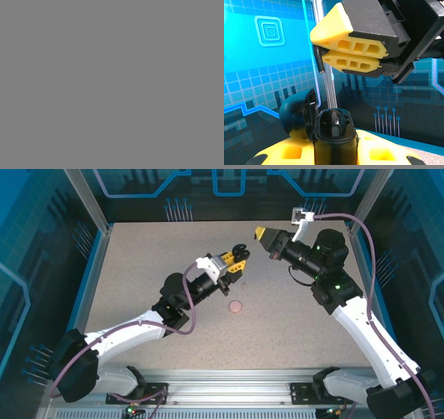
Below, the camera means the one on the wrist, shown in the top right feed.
How far back from the lens is the black case at x=334, y=134?
[A] 7.6 centimeters
[B] 3.6 centimeters
A
Depth-wise, the spot at pixel x=307, y=42 or the spot at pixel x=265, y=43: which comes first?
[A] the spot at pixel x=265, y=43
[B] the spot at pixel x=307, y=42
A
Tell me the distance from the camera to the spot at pixel x=312, y=69.
[A] 52.8 centimeters
[B] 77.7 centimeters
B
What distance separates the spot at pixel x=256, y=65 from the camera?
[A] 17.4 centimeters
[B] 55.4 centimeters
[C] 31.0 centimeters
B
Of the spot at pixel x=407, y=126 and the spot at pixel x=397, y=43, which has the smaller depth?
[A] the spot at pixel x=407, y=126
[B] the spot at pixel x=397, y=43
B
